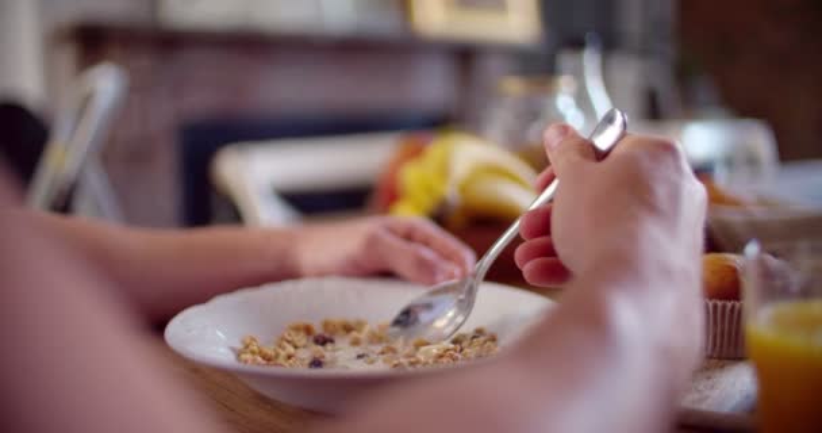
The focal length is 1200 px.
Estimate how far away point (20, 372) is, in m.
0.473
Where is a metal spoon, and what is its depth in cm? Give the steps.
Pixel: (463, 292)
Edge pixels: (408, 338), (625, 117)
Apparent span = sqrt((625 - 408)**2 + (338 - 117)**2) = 310 px
True span ~ 18.9 cm
Depth = focal length * true span / apparent span = 1200 * 18.9 / 310 = 73.2 cm
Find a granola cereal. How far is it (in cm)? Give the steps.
Pixel: (361, 347)
Edge pixels: (239, 349), (496, 347)
Apparent span = sqrt((496 - 239)**2 + (349 - 347)**2) = 257 px
True span ~ 15.0 cm
Depth = focal length * true span / apparent span = 1200 * 15.0 / 257 = 70.0 cm
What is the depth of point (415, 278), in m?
0.807
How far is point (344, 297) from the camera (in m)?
0.786
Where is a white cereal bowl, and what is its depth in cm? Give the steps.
Pixel: (319, 305)
Edge pixels: (168, 343), (549, 305)
Apparent span = sqrt((549 - 168)**2 + (343 - 305)**2) = 383 px
True span ~ 23.0 cm
Depth = focal length * true span / apparent span = 1200 * 23.0 / 383 = 72.1 cm
